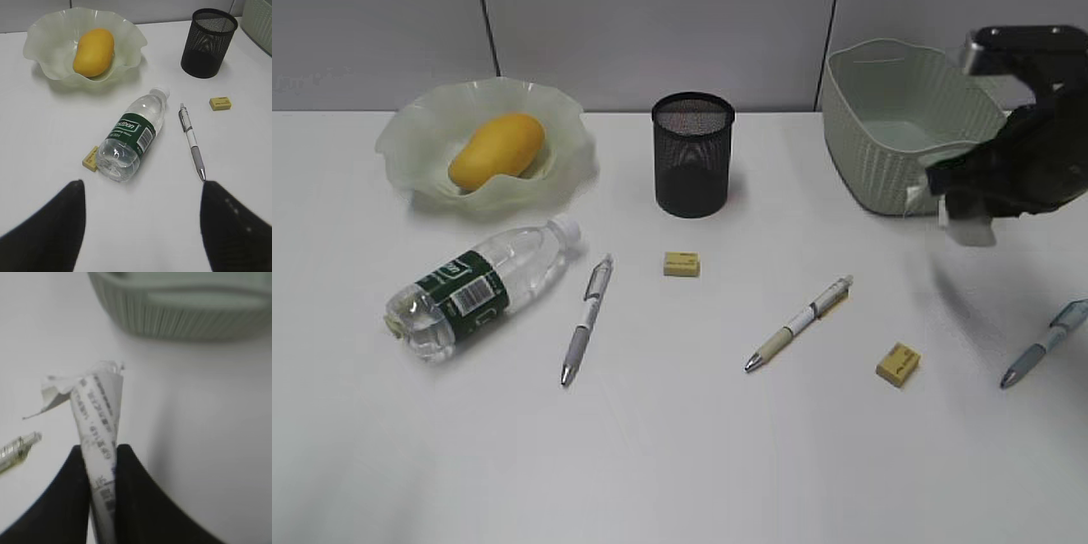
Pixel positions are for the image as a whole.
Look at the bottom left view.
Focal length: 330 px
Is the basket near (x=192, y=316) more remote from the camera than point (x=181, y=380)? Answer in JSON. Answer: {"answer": false}
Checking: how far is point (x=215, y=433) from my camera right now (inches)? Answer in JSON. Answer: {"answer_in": 9.7}
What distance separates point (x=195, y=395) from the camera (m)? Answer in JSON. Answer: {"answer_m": 0.249}
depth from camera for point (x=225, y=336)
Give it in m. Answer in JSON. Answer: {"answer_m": 0.239}
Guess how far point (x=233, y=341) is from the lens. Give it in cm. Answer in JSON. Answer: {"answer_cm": 25.6}
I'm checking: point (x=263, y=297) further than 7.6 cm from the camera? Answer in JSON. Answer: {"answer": true}
